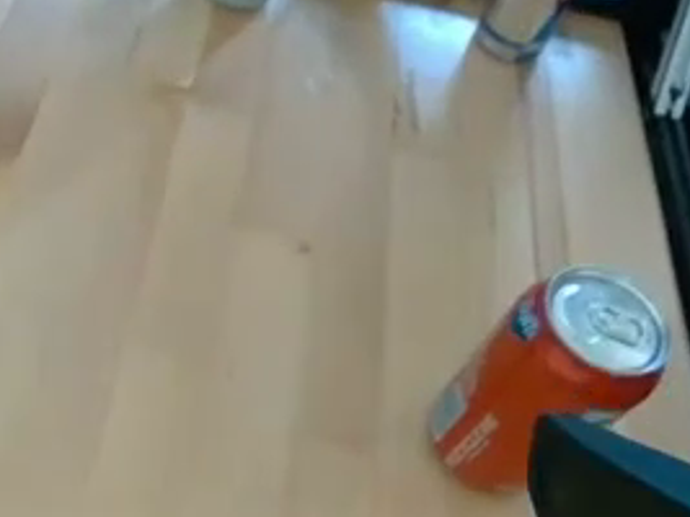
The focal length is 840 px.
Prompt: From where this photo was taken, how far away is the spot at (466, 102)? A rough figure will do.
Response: Its depth is about 64 cm.

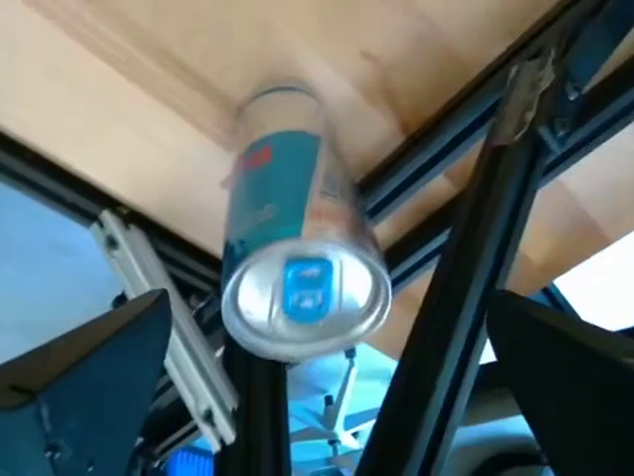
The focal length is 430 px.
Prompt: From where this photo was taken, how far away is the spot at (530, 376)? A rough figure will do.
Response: Its depth is about 10 cm.

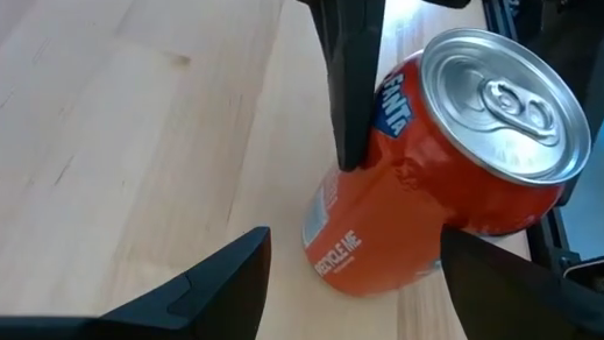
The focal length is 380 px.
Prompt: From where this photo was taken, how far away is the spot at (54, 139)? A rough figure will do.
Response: Its depth is about 20 cm.

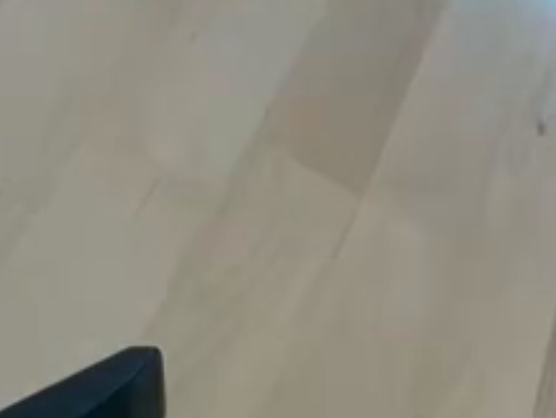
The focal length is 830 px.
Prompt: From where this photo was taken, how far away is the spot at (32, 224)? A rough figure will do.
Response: Its depth is about 26 cm.

